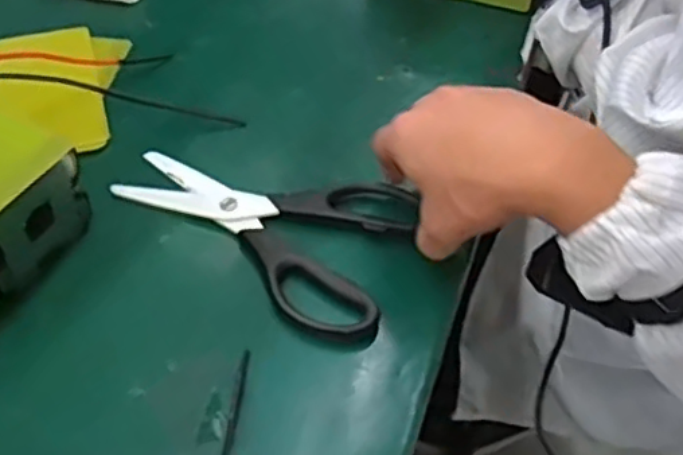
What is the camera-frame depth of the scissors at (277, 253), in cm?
46.0
